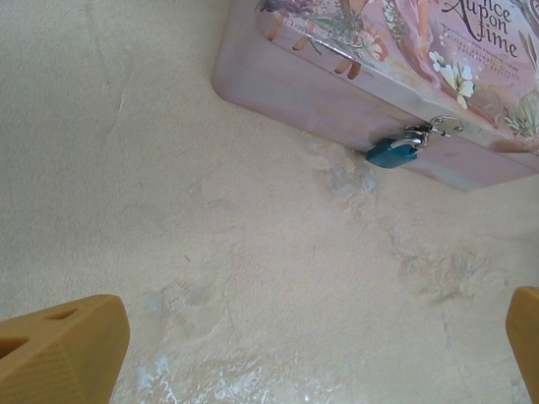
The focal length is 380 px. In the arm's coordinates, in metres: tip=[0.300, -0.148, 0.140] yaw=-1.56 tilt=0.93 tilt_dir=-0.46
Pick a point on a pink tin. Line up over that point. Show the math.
Pink tin: at (363, 36)
Where the gripper would land: (185, 304)
Offset right in the image ≈ 0.049 m
Offset up in the image ≈ 0.123 m
Image right, in the arm's axes = (cos(yaw), sin(yaw)) = (cos(-1.56), sin(-1.56)) = (0.011, -1.000)
Image up, in the arm's axes = (-sin(yaw), cos(yaw)) = (1.000, 0.011)
Move = offset right × image right + offset up × image up = 0.049 × (0.011, -1.000) + 0.123 × (1.000, 0.011) = (0.124, -0.048) m
Goal = tip + move = (0.300, -0.148) + (0.124, -0.048) = (0.424, -0.196) m
Length of the move = √(0.124² + (-0.048)²) = 0.133 m
Lined up already (within 0.02 m)? 0.133 ≥ 0.02, so no
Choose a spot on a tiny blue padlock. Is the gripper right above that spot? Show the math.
Tiny blue padlock: at (393, 152)
Where the gripper would land: (185, 304)
Offset right in the image ≈ 0.111 m
Offset up in the image ≈ 0.092 m
Image right, in the arm's axes = (cos(yaw), sin(yaw)) = (cos(-1.56), sin(-1.56)) = (0.011, -1.000)
Image up, in the arm's axes = (-sin(yaw), cos(yaw)) = (1.000, 0.011)
Move = offset right × image right + offset up × image up = 0.111 × (0.011, -1.000) + 0.092 × (1.000, 0.011) = (0.093, -0.110) m
Goal = tip + move = (0.300, -0.148) + (0.093, -0.110) = (0.393, -0.258) m
Length of the move = √(0.093² + (-0.110)²) = 0.144 m
Lined up (within 0.02 m)? 0.144 ≥ 0.02, so no
